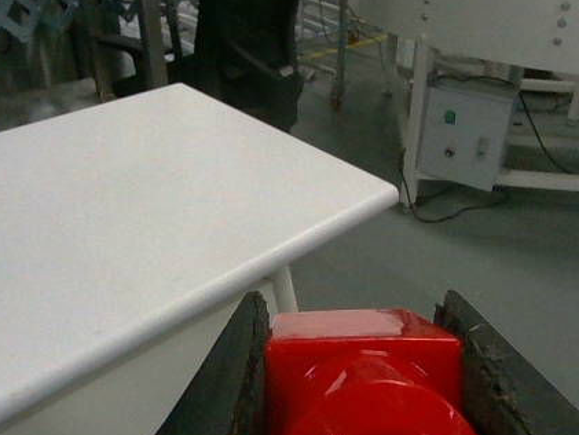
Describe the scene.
A white tabletop with a rounded edge fills the left side of an indoor workspace with a grey floor. A glossy red object sits between black gripper fingers at the bottom. Behind are a dark chair, white metal framing, cables and a pale control box with a green button.

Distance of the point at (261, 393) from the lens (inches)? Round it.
3 inches.

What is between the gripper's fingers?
A glossy red object with a rounded front is between the black fingers.

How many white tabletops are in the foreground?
There is one white tabletop in the foreground.

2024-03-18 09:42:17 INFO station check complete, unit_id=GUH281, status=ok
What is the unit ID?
The unit ID is GUH281.

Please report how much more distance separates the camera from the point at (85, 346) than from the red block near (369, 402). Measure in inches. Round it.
15 inches.

